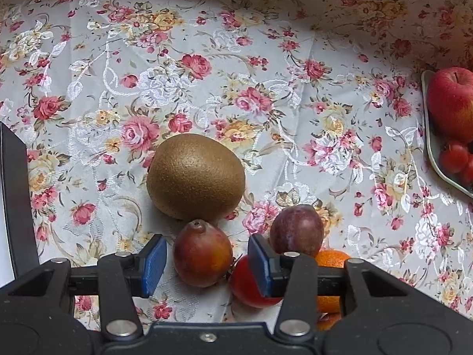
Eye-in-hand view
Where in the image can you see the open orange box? This photo doesn't show any open orange box.
At which pixel can you see a reddish plum, and how far away, in meters? (203, 253), 0.149 meters
Looking at this photo, what's the depth of the kiwi? Answer in a sentence. The kiwi has a depth from the camera of 0.151 meters.
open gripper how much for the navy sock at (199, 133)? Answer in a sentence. I don't see the navy sock anywhere in the frame.
